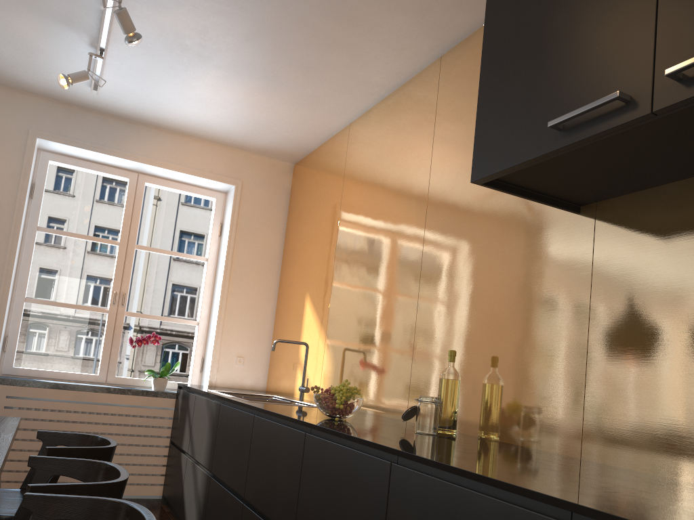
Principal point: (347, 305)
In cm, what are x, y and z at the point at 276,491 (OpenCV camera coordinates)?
(-28, 75, 241)

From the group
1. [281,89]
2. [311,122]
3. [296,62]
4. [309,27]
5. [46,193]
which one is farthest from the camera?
[46,193]

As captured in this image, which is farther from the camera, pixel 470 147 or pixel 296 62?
pixel 296 62

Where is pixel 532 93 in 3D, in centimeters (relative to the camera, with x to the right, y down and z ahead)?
(53, -61, 172)

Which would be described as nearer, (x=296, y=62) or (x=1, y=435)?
(x=1, y=435)

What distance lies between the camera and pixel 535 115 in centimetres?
170

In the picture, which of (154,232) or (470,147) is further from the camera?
(154,232)

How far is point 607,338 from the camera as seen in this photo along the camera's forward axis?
194cm

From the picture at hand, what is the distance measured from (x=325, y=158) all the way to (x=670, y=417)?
3.24 m

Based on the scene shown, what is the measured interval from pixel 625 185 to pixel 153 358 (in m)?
51.1

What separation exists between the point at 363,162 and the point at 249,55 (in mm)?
938

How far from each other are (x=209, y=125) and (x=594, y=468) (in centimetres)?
367

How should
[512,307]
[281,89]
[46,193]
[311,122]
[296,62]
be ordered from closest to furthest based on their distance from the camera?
[512,307]
[296,62]
[281,89]
[311,122]
[46,193]

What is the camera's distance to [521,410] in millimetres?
2233

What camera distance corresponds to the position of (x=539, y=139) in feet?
5.47

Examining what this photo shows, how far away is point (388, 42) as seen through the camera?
3078 millimetres

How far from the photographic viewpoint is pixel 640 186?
6.14 ft

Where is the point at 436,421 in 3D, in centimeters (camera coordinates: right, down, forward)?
(34, 44, 228)

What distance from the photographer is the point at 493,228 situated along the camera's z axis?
8.34ft

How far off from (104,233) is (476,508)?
55440 millimetres

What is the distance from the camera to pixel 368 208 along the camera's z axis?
365cm

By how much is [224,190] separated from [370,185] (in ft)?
5.74

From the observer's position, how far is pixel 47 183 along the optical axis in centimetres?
5087
